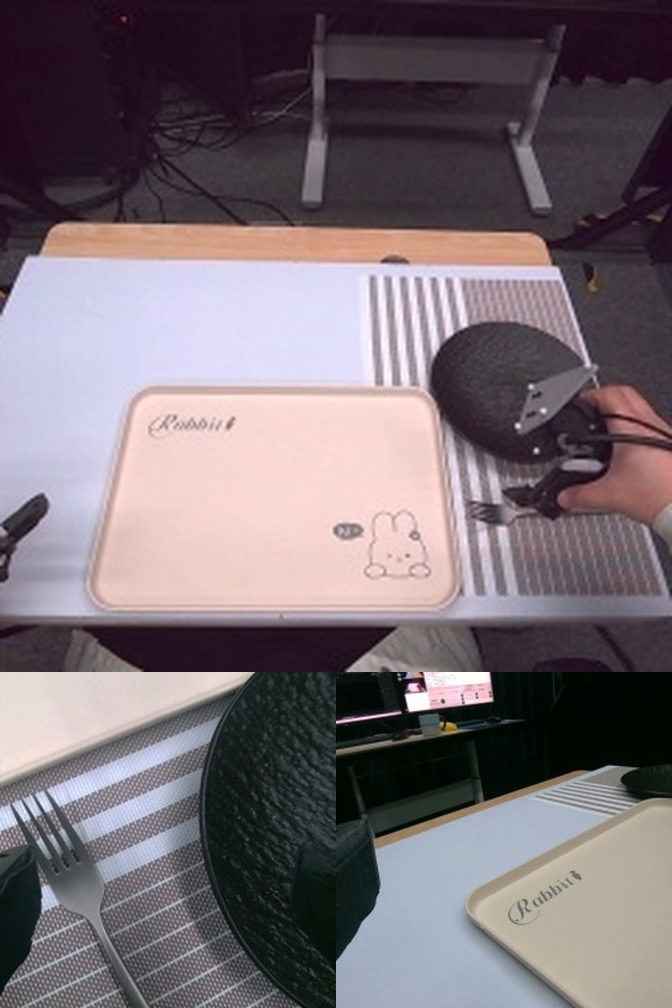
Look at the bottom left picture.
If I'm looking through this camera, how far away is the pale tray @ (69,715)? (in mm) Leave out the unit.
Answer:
163
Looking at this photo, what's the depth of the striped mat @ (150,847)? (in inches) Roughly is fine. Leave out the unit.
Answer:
7
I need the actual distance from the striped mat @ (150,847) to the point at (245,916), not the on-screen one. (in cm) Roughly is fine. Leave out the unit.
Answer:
6
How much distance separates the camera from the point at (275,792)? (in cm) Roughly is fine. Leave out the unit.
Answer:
17
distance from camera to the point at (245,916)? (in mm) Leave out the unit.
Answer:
152
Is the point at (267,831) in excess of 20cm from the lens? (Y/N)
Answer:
N
